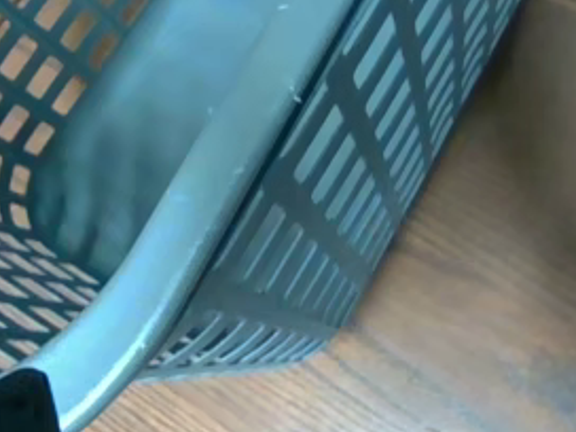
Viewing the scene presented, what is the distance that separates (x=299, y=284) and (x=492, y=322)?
163 mm

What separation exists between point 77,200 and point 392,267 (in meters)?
0.206

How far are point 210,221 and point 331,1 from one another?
5.5cm

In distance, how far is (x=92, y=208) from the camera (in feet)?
1.491

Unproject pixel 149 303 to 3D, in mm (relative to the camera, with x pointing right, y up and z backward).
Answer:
(-27, -17, -142)

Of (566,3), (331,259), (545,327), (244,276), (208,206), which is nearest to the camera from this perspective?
(208,206)

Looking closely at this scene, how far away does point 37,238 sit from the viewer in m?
0.453

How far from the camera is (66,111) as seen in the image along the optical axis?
18.42 inches

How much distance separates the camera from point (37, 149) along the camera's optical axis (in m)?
0.464

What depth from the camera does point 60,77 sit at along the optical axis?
44.8cm

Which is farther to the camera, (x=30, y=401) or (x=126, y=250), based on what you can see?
(x=126, y=250)

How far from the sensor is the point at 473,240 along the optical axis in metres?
0.395

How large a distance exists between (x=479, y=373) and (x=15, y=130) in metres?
0.314

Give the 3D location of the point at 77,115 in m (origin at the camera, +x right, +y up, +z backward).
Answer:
(-0.136, 0.067, -0.469)

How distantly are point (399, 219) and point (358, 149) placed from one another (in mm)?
131

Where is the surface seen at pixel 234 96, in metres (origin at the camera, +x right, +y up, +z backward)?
(-0.011, 0.026, -0.148)

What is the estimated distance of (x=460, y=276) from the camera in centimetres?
39.2

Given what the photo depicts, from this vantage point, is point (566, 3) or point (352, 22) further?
point (566, 3)

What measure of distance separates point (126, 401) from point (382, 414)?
156 millimetres

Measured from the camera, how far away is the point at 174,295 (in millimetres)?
142

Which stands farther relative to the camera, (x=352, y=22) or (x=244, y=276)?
(x=244, y=276)

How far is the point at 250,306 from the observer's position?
22.8cm

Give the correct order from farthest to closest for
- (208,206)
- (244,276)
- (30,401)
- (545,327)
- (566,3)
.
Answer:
(566,3) > (545,327) > (244,276) > (208,206) > (30,401)
